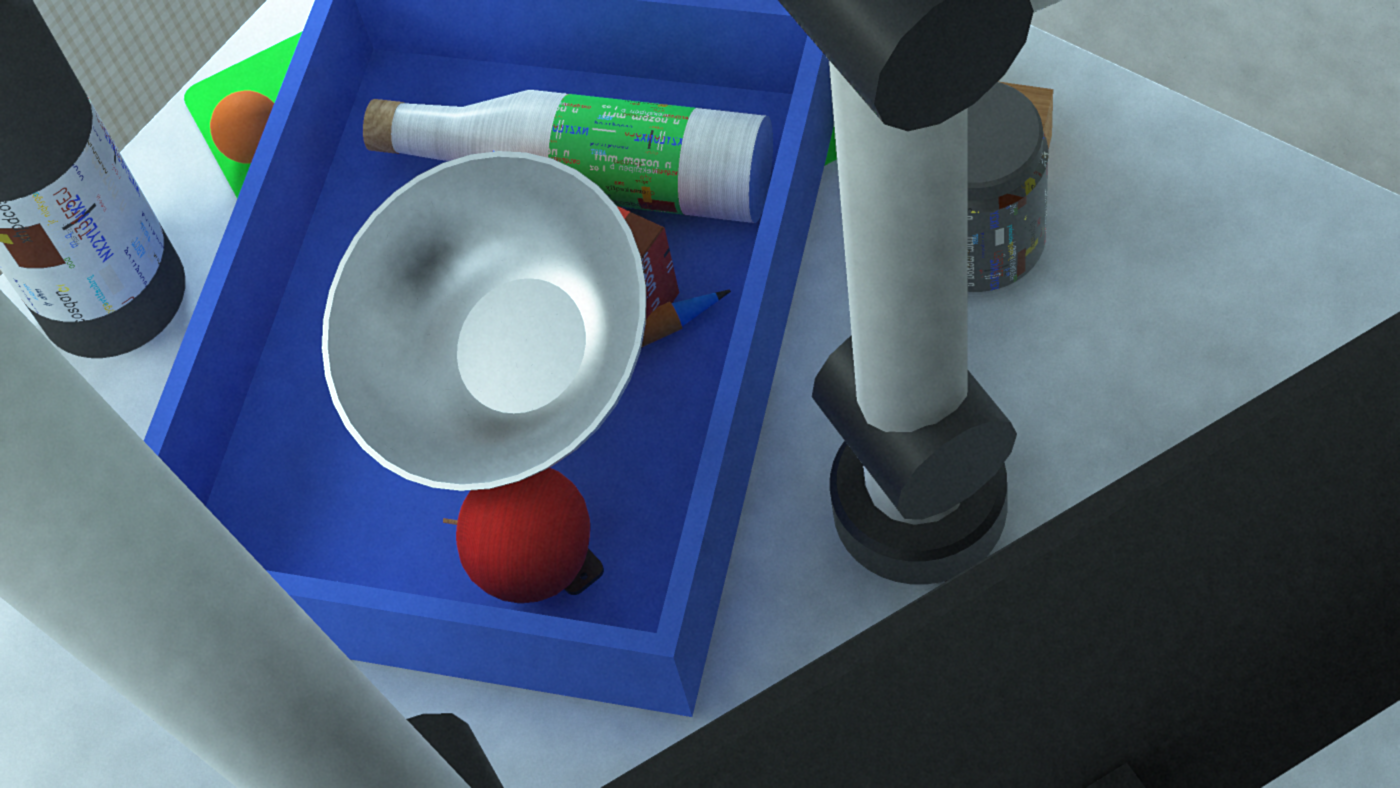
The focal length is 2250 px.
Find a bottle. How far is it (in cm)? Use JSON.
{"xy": [601, 146], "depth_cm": 124.1}
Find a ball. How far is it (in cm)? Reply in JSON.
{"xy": [240, 124], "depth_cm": 130.5}
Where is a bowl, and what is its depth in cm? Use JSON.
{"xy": [484, 321], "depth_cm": 118.1}
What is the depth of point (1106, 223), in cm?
125.0
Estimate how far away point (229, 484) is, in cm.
122.6
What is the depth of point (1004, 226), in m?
1.180
